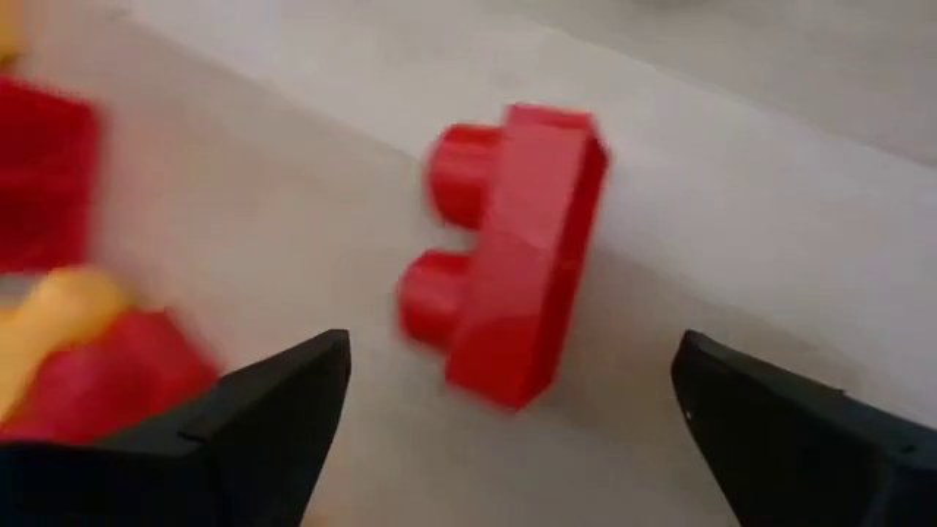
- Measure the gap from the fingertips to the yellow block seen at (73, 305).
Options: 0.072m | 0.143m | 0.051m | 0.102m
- 0.143m
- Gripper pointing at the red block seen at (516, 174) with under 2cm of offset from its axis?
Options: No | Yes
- No
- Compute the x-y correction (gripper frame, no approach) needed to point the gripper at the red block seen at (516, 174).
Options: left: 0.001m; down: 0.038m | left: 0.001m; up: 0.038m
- left: 0.001m; up: 0.038m
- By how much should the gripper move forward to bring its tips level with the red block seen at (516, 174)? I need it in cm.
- 0.6cm
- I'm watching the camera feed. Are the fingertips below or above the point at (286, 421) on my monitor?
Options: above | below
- above
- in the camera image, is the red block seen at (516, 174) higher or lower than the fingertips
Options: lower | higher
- higher
